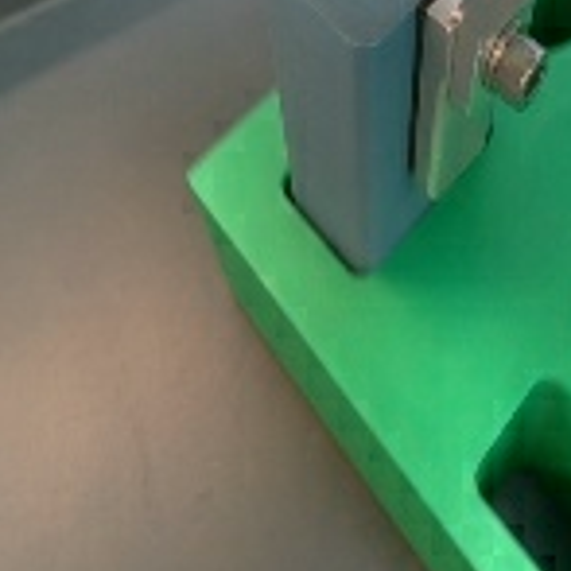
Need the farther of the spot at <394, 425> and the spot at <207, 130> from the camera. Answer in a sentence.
I'd go with the spot at <207, 130>.

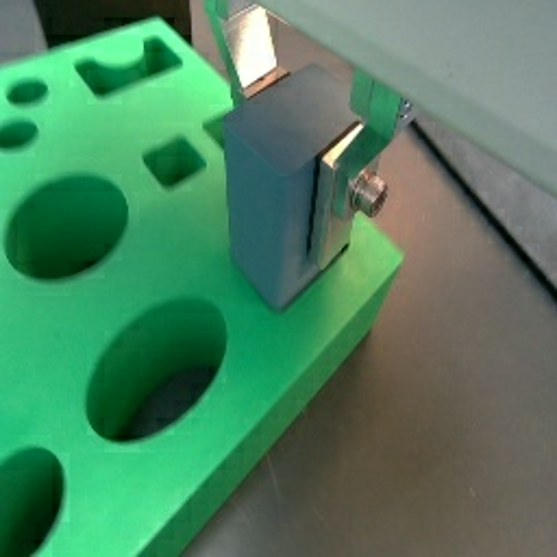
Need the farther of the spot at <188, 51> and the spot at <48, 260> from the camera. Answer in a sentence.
I'd go with the spot at <188, 51>.

